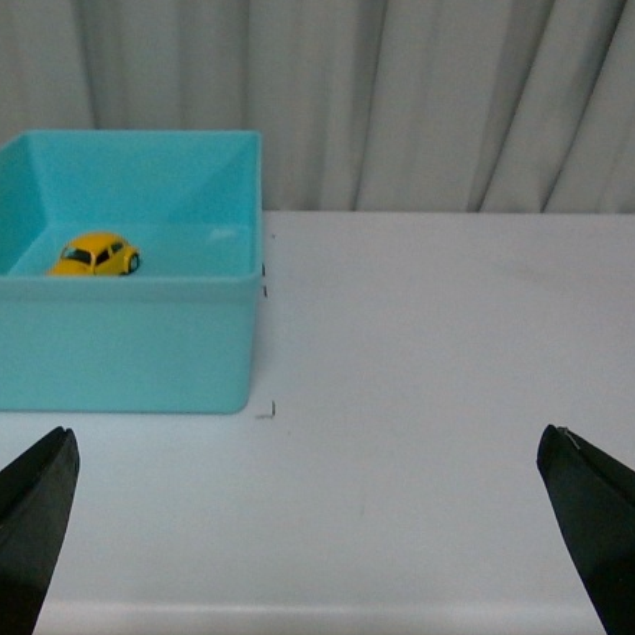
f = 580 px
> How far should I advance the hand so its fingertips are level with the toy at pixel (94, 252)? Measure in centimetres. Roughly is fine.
39
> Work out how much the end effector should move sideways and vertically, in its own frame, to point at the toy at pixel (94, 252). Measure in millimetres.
left 145, down 141
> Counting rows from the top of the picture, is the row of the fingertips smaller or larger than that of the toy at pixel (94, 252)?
larger
